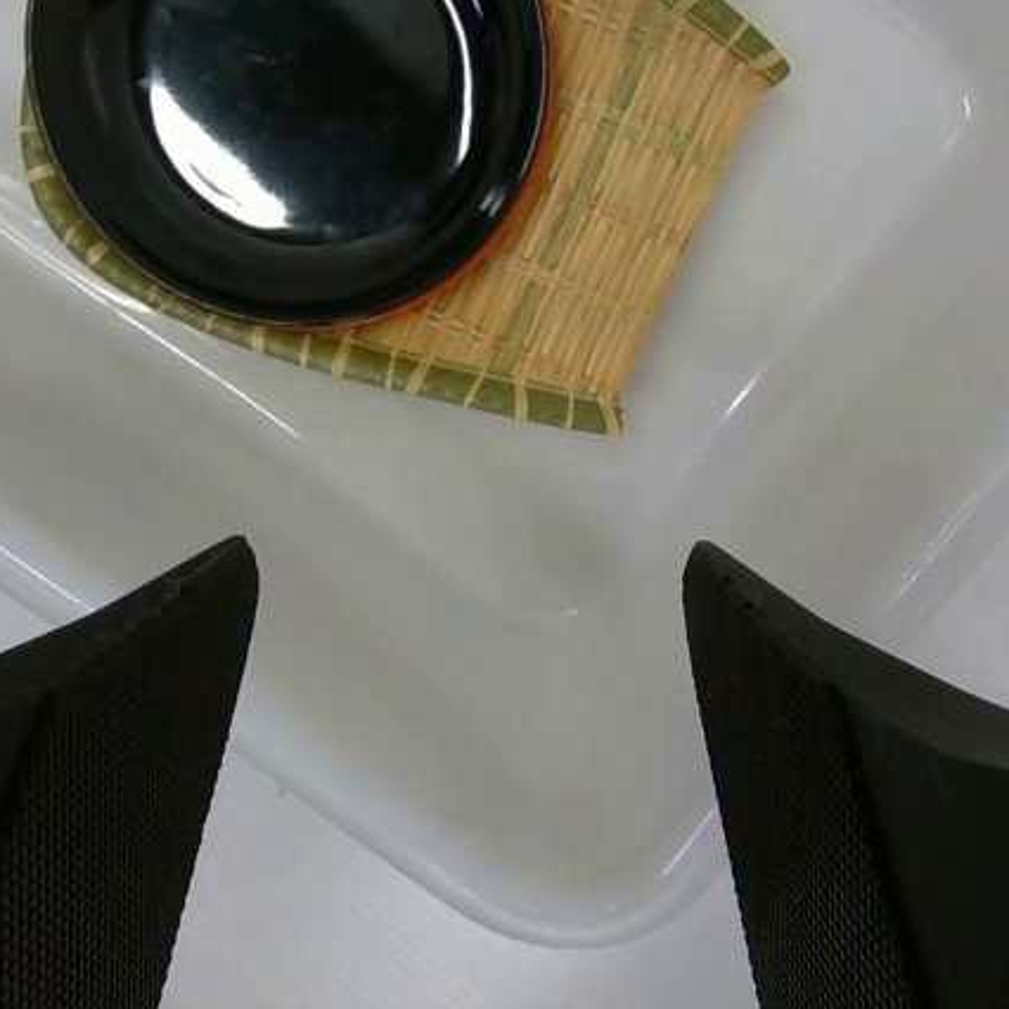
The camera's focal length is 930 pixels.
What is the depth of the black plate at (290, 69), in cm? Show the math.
Physical span ≈ 15.1 cm
Edge pixels: (36, 103), (545, 103)
Span in pixels = 545 - 36 = 509 px
Distance from the camera = focal length × physical span / span in pixels = 930 × 15.1 / 509 = 27.6 cm
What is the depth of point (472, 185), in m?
0.28
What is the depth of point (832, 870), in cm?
8.1
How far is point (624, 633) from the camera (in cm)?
33.8
